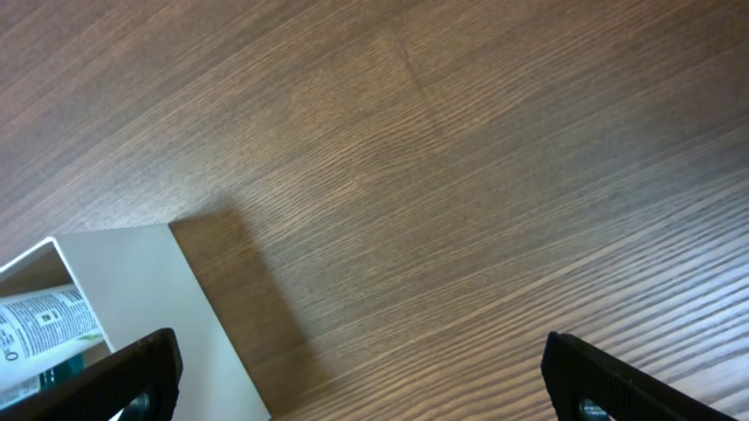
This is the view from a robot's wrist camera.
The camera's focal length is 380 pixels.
the white tube at (x=50, y=331) side relative to gripper (left/right): left
lens-to-white tube at (x=50, y=331) distance: 24.3 cm
